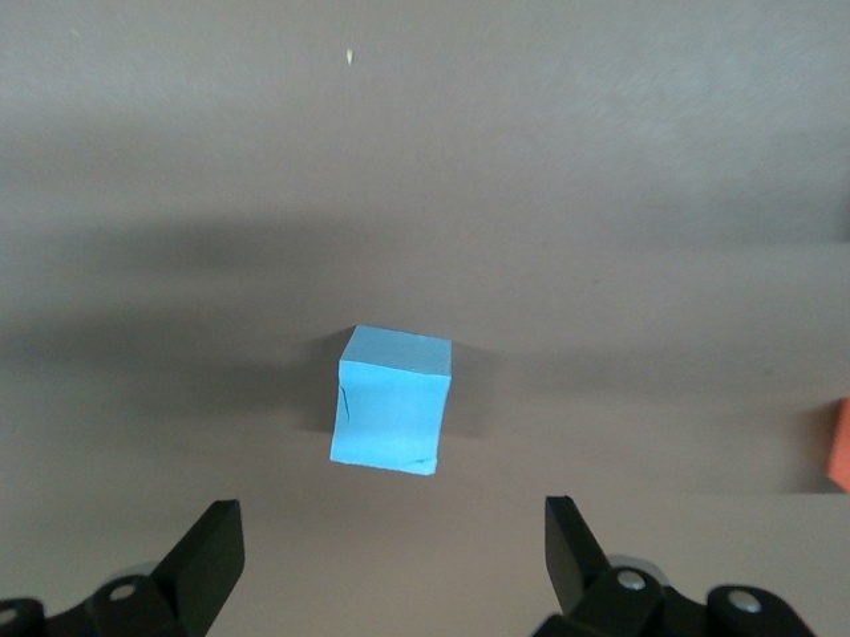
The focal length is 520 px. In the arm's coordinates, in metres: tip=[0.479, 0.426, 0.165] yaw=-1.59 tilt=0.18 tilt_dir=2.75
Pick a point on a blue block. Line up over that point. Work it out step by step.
Blue block: pixel (393, 372)
Going straight down, the gripper lands at: (418, 380)
Gap right in the picture ≈ -0.013 m
Gap up in the picture ≈ 0.005 m
Picture right, in the arm's axes = (cos(yaw), sin(yaw)) = (cos(-1.59), sin(-1.59)) = (-0.019, -1.000)
Picture up, in the arm's axes = (-sin(yaw), cos(yaw)) = (1.000, -0.019)
Move = gap right * picture right + gap up * picture up = -0.013 * (-0.019, -1.000) + 0.005 * (1.000, -0.019) = (0.005, 0.013) m
Goal = tip + move = (0.479, 0.426) + (0.005, 0.013) = (0.484, 0.439) m
Length of the move = sqrt(0.005^2 + 0.013^2) = 0.014 m
Already lined up (within 0.02 m)? 0.014 < 0.02, so yes
